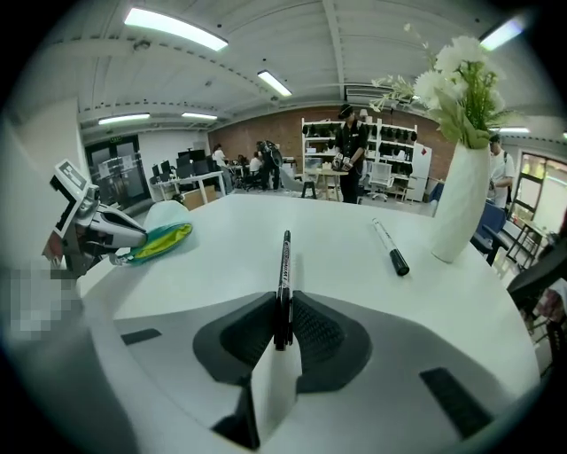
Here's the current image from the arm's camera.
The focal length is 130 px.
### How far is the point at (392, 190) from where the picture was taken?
Roughly 291.0 centimeters.

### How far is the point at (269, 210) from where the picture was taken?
Roughly 36.6 centimeters.

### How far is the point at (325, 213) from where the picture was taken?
Roughly 33.0 centimeters.

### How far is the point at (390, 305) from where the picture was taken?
Roughly 11.0 centimeters.

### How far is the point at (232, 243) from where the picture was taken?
Roughly 23.3 centimeters.

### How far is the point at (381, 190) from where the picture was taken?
Roughly 297.3 centimeters.

